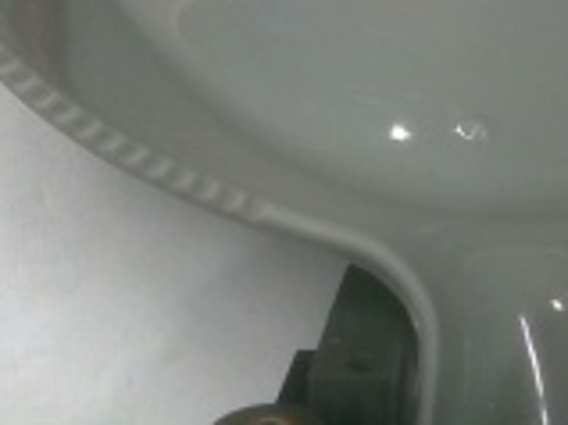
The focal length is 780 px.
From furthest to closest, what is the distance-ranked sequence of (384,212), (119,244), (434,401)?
(119,244) → (384,212) → (434,401)

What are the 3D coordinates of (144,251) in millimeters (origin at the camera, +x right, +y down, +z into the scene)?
(-19, 6, 117)

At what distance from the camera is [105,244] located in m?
0.117

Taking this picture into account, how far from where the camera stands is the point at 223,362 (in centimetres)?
10.6

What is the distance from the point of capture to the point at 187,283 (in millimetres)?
109

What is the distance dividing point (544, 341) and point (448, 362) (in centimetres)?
1.0

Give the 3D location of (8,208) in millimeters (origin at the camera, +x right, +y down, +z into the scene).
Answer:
(-38, 0, 120)

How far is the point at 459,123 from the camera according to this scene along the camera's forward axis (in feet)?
0.353

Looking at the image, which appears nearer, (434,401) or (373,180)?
(434,401)

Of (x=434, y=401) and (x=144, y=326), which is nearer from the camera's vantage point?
(x=434, y=401)

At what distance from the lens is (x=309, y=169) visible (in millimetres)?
102

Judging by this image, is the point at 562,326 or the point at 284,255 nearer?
the point at 562,326

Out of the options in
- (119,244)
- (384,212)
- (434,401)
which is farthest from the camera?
(119,244)

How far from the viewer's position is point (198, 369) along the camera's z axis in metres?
0.110

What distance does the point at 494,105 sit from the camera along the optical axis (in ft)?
0.361

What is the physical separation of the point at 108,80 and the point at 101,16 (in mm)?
11

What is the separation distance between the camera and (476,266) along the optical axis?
0.266 feet

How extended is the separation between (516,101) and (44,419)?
78 millimetres

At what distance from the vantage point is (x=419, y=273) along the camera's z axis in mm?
80

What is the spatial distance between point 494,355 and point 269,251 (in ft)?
0.107

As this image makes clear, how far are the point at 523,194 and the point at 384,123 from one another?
0.021 metres

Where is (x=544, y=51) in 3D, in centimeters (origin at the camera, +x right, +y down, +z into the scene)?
(4.0, -2.5, 11.6)

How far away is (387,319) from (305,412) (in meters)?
0.015
